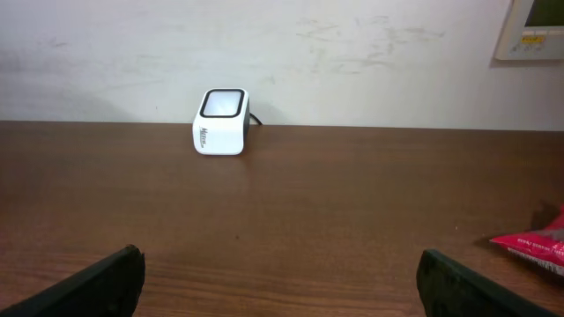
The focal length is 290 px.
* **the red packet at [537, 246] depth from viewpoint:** 27 cm
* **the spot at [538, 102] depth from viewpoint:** 56 cm
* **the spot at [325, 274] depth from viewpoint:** 29 cm
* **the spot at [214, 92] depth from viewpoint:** 55 cm
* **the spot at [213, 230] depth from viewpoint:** 35 cm
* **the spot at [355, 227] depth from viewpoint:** 35 cm
